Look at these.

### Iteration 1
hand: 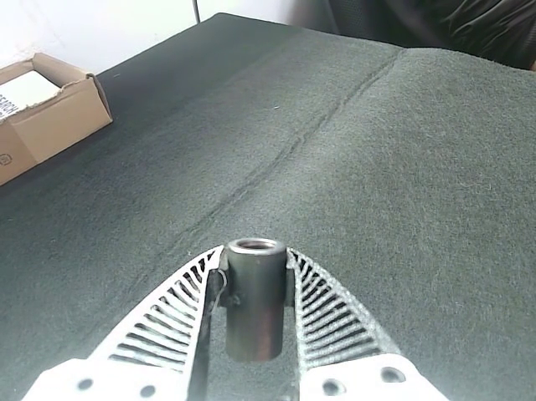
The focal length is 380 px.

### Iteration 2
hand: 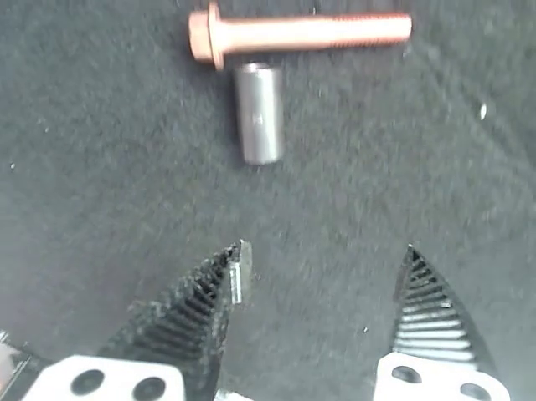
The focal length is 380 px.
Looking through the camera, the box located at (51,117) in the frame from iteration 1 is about 36.2 cm away.
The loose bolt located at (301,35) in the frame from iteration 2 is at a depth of 14.1 cm.
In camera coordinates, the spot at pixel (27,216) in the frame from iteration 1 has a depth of 31.5 cm.
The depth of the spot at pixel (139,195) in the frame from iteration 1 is 31.8 cm.
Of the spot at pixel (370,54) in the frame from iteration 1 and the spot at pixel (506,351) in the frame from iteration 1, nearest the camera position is the spot at pixel (506,351) in the frame from iteration 1.
